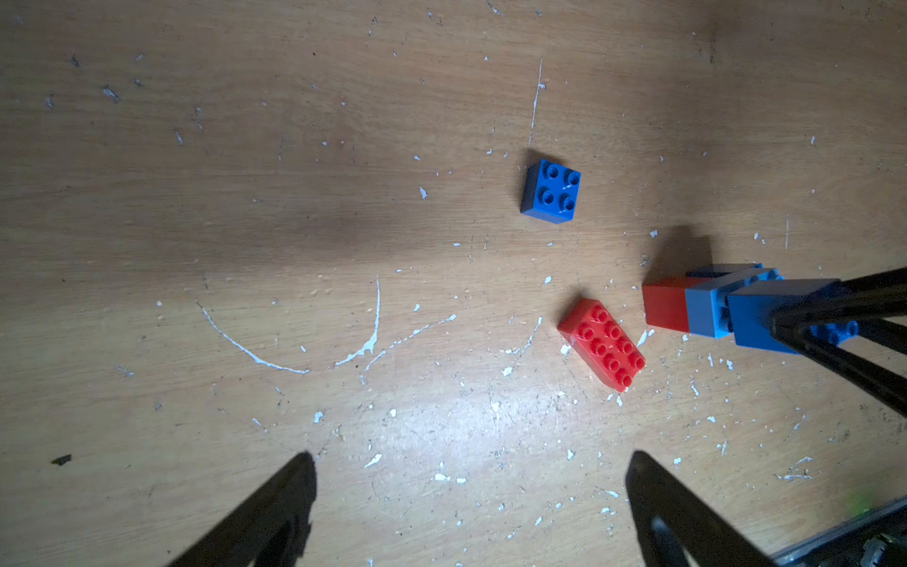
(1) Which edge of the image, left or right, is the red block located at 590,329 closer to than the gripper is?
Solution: right
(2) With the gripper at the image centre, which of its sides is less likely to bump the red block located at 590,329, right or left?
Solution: left
